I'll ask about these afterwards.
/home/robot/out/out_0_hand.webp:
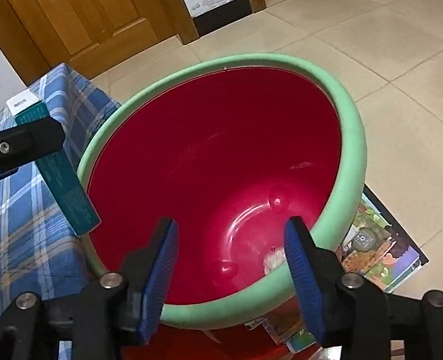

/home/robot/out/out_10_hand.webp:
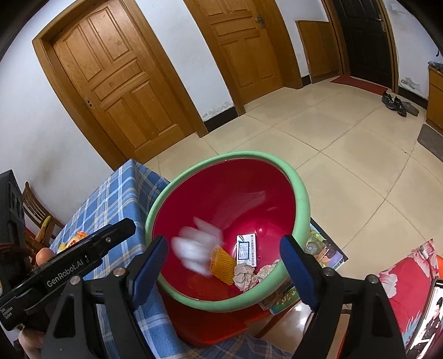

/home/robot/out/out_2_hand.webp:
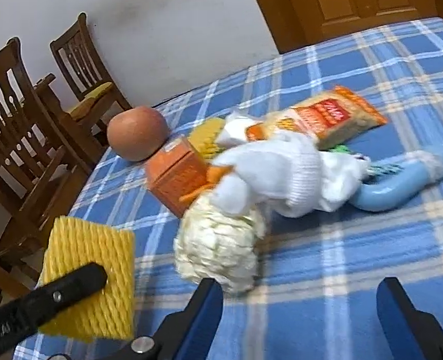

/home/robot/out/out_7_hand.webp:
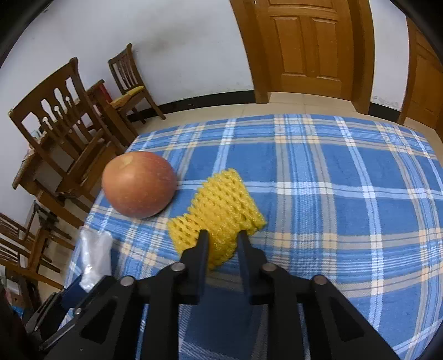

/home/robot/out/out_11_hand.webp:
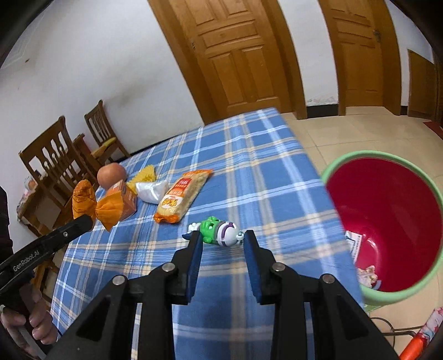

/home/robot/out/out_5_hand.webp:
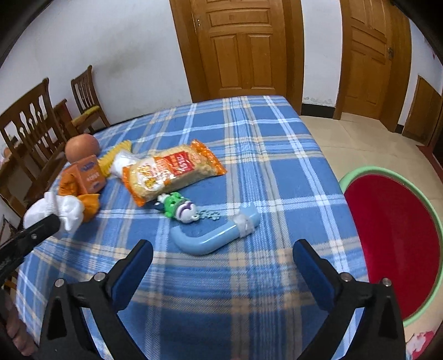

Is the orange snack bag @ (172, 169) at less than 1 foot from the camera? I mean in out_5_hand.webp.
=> yep
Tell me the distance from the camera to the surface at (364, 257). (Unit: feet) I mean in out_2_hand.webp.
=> 0.5 feet
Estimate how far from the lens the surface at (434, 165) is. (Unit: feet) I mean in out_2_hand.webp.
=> 0.5 feet
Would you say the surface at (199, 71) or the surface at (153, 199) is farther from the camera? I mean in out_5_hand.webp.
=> the surface at (199, 71)
